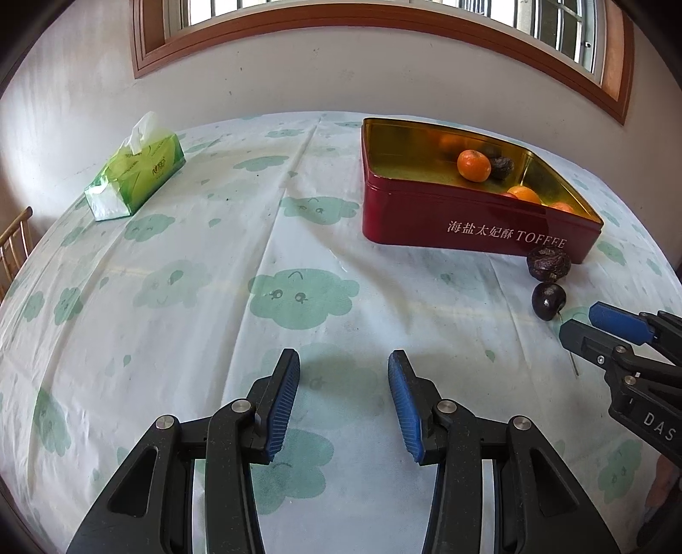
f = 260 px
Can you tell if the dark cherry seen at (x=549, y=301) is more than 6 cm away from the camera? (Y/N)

Y

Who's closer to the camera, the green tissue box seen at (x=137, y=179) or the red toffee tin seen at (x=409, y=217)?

the red toffee tin

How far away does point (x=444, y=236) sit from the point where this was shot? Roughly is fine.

approx. 18 cm

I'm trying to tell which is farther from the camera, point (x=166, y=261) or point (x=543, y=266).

point (x=166, y=261)

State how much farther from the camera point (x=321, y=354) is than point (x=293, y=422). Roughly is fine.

approx. 2 cm

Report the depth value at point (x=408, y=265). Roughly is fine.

approx. 17 cm

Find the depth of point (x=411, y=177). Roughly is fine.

approx. 26 cm

